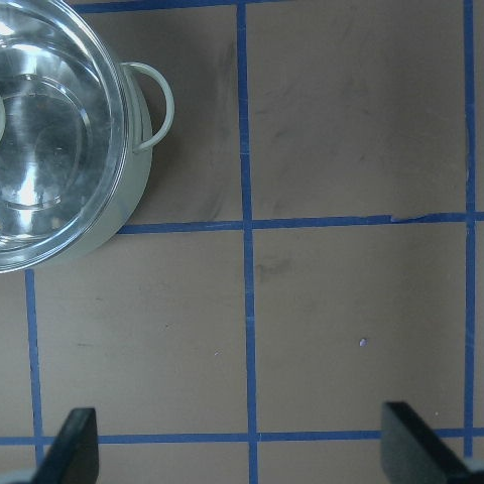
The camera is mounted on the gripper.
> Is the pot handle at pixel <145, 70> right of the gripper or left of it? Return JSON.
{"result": "left"}
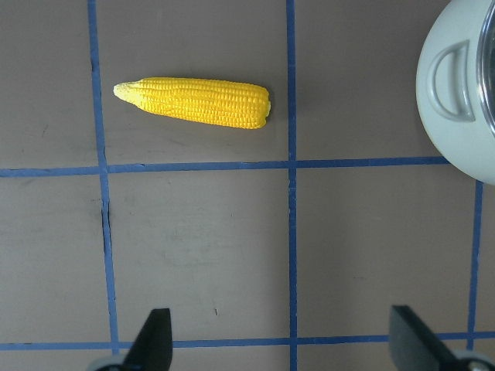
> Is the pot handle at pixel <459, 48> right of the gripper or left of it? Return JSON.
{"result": "right"}
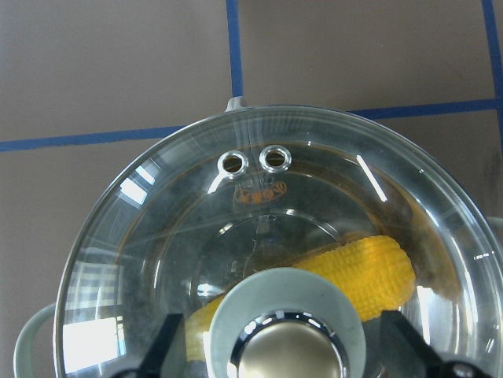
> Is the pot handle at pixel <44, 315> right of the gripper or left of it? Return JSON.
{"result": "left"}
